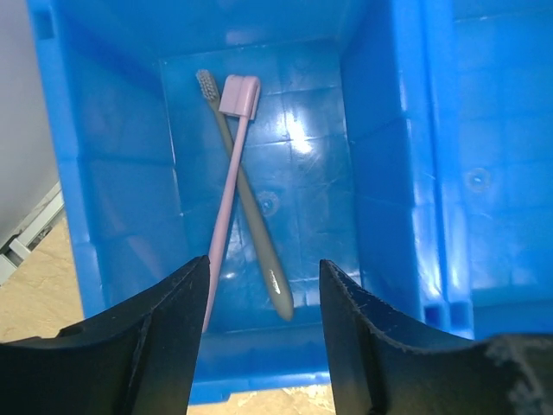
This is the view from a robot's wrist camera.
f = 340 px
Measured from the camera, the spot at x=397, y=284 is 16.3 cm away.
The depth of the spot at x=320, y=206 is 24.4 cm.
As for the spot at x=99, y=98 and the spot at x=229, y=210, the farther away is the spot at x=229, y=210.
